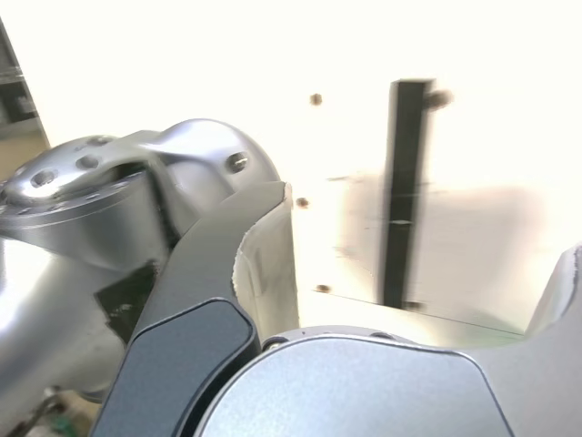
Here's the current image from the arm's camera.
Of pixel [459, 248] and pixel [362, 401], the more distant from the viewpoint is pixel [459, 248].
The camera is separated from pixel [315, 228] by 240 millimetres.
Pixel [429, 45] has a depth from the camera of 166 millimetres.
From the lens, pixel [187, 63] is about 217 millimetres away.
